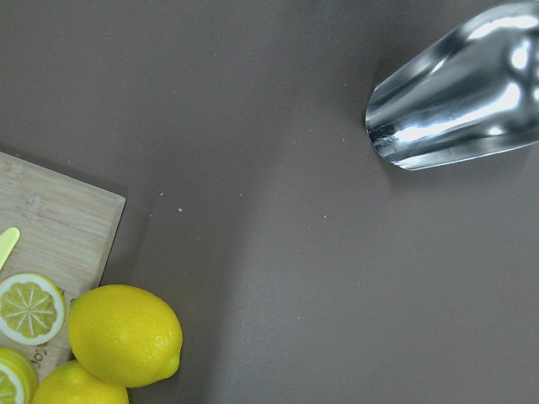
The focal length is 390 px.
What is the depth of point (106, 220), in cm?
30.8
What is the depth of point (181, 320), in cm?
32.4
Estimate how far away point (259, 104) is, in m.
0.309
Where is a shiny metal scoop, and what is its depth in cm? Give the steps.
Location: (461, 103)
Edge pixels: (446, 36), (473, 158)
Apparent size = √((473 - 446)² + (158 - 36)²) = 125 px
True size ≈ 9.2 cm
Depth = focal length × true size / apparent size = 390 × 9.2 / 125 = 28.7 cm
